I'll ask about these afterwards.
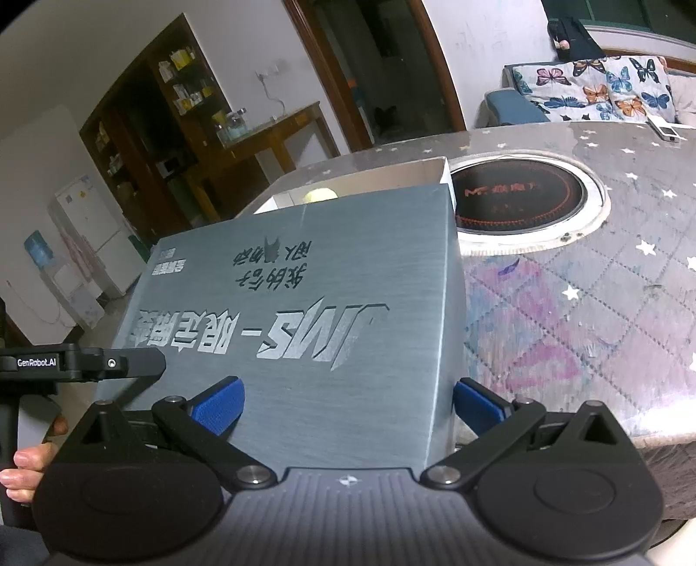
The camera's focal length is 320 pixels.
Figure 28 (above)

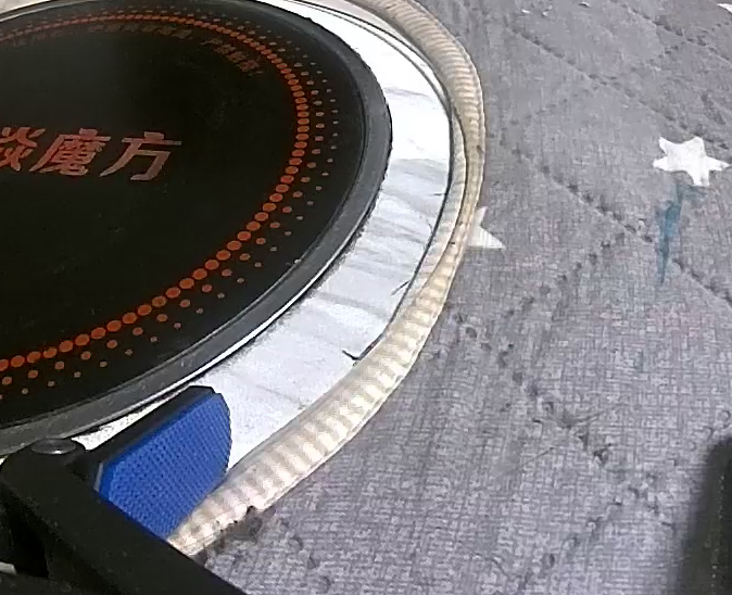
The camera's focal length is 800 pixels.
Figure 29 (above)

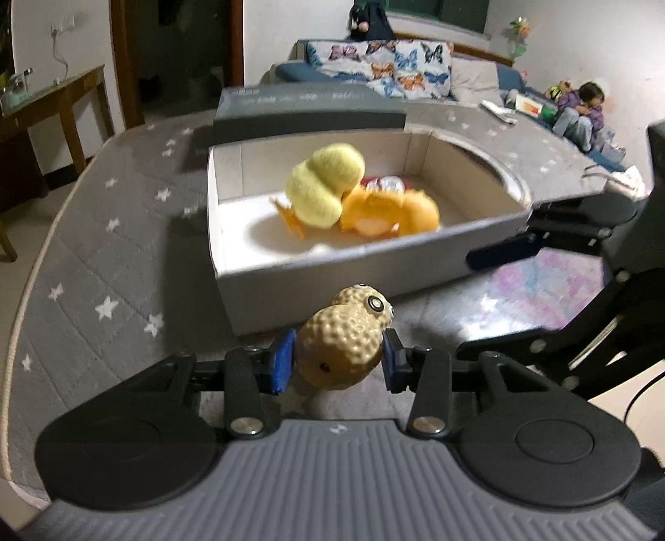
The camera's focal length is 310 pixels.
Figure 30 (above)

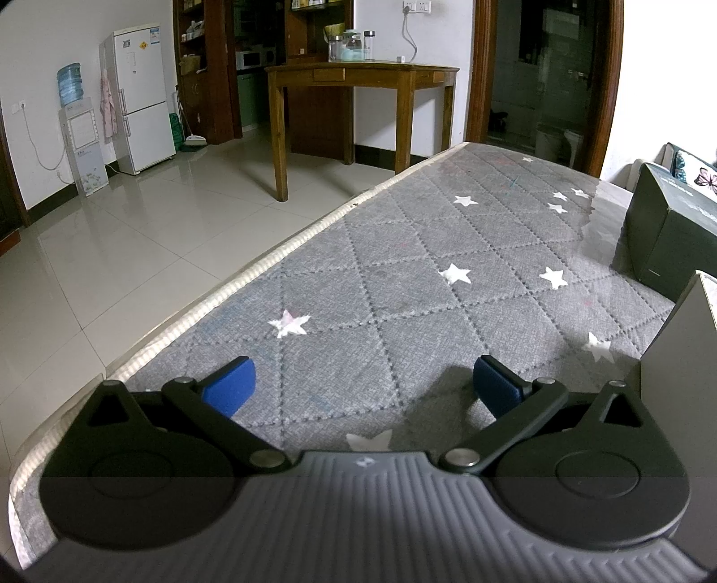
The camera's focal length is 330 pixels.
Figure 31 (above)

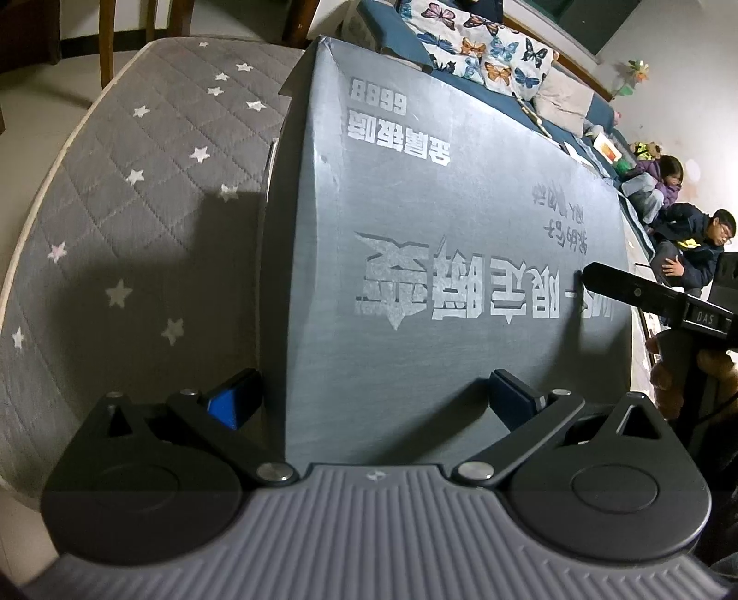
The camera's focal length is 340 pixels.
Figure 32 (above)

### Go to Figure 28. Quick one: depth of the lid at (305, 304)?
Maybe 136 millimeters.

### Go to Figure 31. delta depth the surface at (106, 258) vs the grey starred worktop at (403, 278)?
Estimated 1242 millimeters.

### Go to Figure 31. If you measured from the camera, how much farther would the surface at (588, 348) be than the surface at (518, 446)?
The surface at (588, 348) is farther by 104 millimeters.

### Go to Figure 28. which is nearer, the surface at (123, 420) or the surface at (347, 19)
The nearer one is the surface at (123, 420).

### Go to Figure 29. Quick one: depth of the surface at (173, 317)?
Maybe 185 millimeters.

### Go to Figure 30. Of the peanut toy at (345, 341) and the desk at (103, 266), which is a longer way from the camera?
The desk, I'd say.

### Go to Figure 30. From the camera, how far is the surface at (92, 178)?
I'd say 395 millimeters.

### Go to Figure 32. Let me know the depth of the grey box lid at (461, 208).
I'd say 144 millimeters.

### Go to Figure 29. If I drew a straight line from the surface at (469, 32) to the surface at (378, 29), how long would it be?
I get 34 millimeters.

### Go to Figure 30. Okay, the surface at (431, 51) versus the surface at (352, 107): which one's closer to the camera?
The surface at (352, 107) is nearer the lens.

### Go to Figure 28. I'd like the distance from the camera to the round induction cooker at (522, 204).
Roughly 345 millimeters.

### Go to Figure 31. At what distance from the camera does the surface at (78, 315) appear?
Approximately 1107 millimeters.

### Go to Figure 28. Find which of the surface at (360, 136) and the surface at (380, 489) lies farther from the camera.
The surface at (360, 136) is farther.

